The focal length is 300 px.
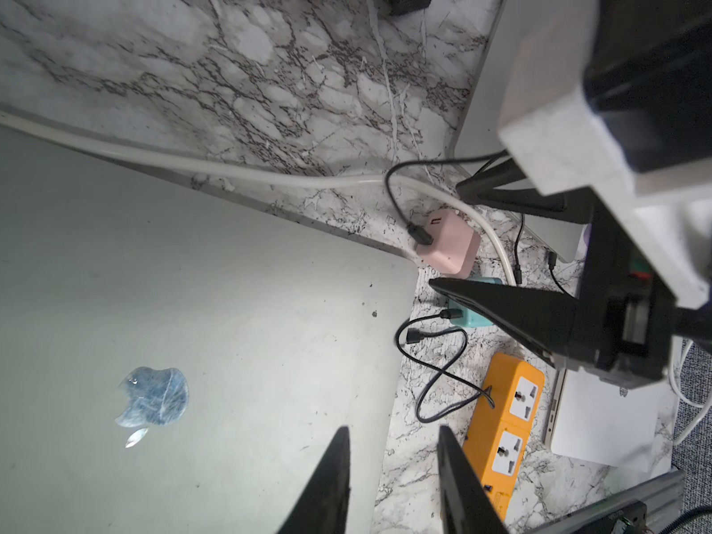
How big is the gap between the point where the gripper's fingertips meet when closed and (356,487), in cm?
15.9

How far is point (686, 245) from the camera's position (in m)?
0.07

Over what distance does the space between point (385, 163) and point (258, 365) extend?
160mm

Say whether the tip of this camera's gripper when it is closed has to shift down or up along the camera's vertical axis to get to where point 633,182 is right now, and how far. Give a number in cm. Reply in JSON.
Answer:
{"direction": "up", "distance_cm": 7.0}

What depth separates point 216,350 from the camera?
17.7cm

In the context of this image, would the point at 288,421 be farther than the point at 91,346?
Yes

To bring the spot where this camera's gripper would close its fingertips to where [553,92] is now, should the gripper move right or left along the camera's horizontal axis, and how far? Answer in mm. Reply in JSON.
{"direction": "right", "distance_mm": 28}

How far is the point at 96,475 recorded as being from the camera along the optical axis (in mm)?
156

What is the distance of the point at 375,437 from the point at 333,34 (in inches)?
10.64

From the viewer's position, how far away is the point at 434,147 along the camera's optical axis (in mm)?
249

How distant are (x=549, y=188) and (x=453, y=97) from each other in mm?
220

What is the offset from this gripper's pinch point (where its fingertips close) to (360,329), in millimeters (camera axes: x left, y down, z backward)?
(6, -10, -120)

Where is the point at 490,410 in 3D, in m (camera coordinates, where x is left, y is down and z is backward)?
(-0.126, 0.125, -0.264)

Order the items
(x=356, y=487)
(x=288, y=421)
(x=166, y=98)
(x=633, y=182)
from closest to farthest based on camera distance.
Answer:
1. (x=633, y=182)
2. (x=166, y=98)
3. (x=288, y=421)
4. (x=356, y=487)

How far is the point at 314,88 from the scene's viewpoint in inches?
8.09

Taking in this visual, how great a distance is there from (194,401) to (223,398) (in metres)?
0.01

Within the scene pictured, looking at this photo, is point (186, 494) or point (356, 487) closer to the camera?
point (186, 494)

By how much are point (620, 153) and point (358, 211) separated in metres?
0.18

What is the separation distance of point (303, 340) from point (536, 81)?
6.87 inches

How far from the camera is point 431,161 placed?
24.3cm

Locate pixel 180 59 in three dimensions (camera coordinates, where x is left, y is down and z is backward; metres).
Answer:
(0.094, -0.106, -0.176)

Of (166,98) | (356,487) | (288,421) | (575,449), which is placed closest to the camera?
(166,98)

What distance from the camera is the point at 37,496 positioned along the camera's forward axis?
0.15m

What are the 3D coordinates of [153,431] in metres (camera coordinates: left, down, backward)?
(0.103, 0.080, -0.166)

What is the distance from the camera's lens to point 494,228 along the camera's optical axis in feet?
0.94

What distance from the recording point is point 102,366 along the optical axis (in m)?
0.16
